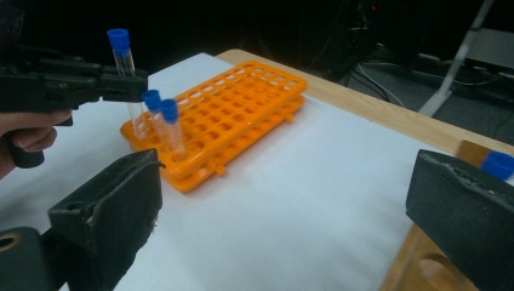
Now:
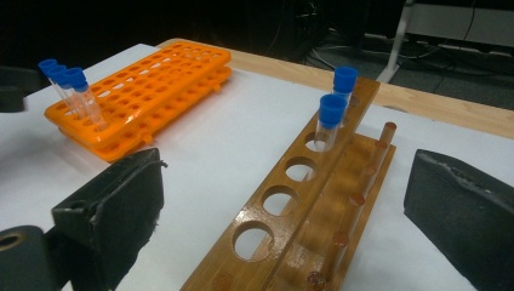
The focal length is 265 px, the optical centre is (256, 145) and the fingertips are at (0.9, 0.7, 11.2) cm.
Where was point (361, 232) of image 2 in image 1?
out of view
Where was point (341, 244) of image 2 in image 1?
out of view
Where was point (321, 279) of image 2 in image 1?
out of view
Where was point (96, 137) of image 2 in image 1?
[176, 168]
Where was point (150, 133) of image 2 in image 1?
[223, 164]
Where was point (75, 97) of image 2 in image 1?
[161, 122]
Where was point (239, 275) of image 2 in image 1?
out of view
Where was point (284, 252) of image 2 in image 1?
out of view
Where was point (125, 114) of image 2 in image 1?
[204, 143]
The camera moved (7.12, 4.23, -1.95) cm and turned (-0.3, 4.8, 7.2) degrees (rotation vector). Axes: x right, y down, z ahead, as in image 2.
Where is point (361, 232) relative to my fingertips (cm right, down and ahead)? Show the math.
In image 1: out of view, so can't triangulate
Depth by eye ≈ 21.8 cm
Right of the camera = (x - centre x) * depth / focal length = (361 - 256) * 21.8 / 265 = 8.6 cm
Down from the camera = (y - centre y) * depth / focal length = (232 - 145) * 21.8 / 265 = 7.2 cm
From the fingertips = (right, down, depth) - fingertips = (8.6, 7.2, 21.8) - (0.9, 0.7, 11.2) = (7.7, 6.5, 10.6) cm
Between the fingers? no
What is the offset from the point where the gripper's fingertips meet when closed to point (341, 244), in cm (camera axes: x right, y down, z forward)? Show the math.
In image 1: out of view, so can't triangulate
Depth by eye ≈ 15.1 cm
Right of the camera = (x - centre x) * depth / focal length = (341 - 256) * 15.1 / 265 = 4.8 cm
Down from the camera = (y - centre y) * depth / focal length = (244 - 145) * 15.1 / 265 = 5.6 cm
From the fingertips = (right, down, depth) - fingertips = (4.8, 5.6, 15.1) - (0.9, 0.7, 11.2) = (3.9, 4.9, 3.9) cm
Between the fingers? no
